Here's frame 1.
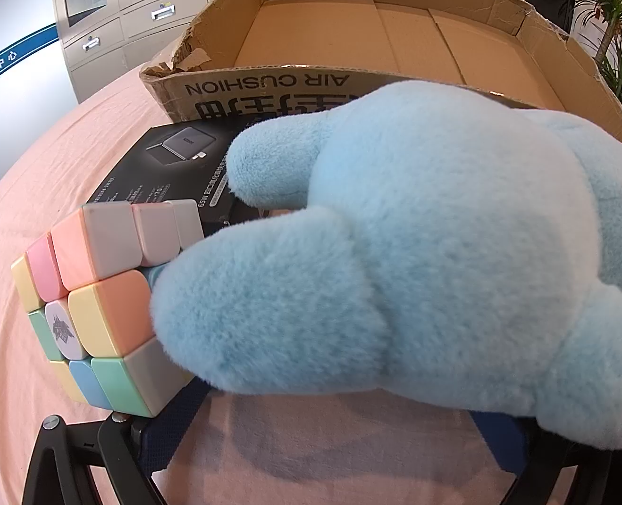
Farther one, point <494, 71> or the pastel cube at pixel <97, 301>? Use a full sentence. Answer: Checking point <494, 71> against the pastel cube at pixel <97, 301>, the farther from the camera turns out to be point <494, 71>.
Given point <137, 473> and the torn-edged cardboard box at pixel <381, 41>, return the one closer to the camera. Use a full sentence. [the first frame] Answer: Looking at point <137, 473> and the torn-edged cardboard box at pixel <381, 41>, what sits nearer the lens is point <137, 473>.
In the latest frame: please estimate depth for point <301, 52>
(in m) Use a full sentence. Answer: The z-distance from the camera to point <301, 52> is 0.224 m.
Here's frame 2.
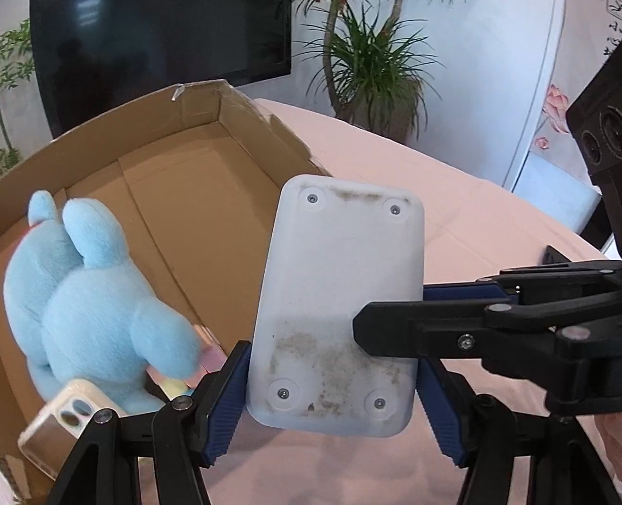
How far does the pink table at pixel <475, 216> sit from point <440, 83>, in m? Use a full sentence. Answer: The segment joining point <440, 83> and the pink table at pixel <475, 216> has a length of 1.311 m.
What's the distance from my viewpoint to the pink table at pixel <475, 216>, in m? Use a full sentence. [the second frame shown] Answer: As far as I can tell, the pink table at pixel <475, 216> is 0.350 m from the camera.
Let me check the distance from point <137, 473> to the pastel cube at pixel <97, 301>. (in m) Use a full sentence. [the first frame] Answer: Going straight from point <137, 473> to the pastel cube at pixel <97, 301> covers 0.042 m.
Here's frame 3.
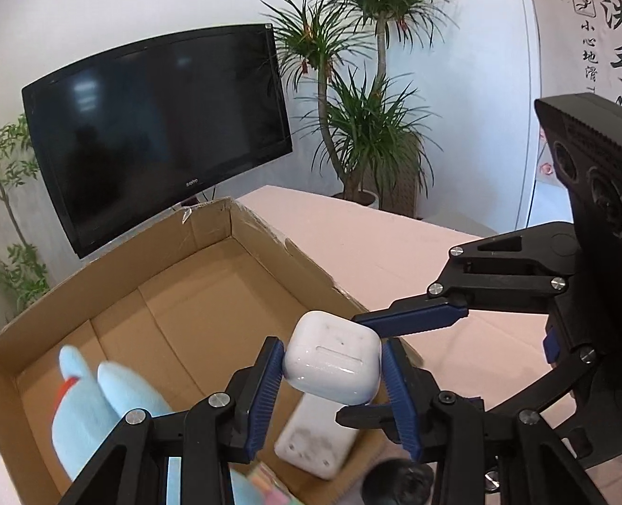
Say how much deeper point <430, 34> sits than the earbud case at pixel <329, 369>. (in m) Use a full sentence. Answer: The extra depth of point <430, 34> over the earbud case at pixel <329, 369> is 0.995 m.
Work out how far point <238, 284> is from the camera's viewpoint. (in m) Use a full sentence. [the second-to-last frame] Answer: The estimated depth of point <238, 284> from the camera is 0.221 m.
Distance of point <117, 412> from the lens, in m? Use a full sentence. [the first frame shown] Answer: The distance from the camera to point <117, 412> comes out to 0.064 m.
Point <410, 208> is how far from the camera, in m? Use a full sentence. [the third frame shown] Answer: Point <410, 208> appears at a camera distance of 1.573 m.
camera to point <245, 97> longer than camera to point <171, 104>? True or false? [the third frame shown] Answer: true
